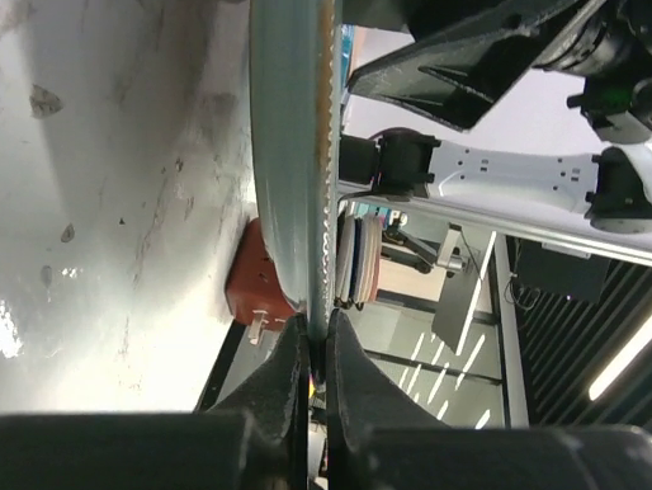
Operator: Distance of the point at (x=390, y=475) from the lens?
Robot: 3.1 cm
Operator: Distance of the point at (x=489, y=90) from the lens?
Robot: 26.9 cm
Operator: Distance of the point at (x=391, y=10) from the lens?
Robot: 30.1 cm
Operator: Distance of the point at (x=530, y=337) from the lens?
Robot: 479.0 cm
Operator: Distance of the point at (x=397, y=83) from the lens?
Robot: 25.3 cm
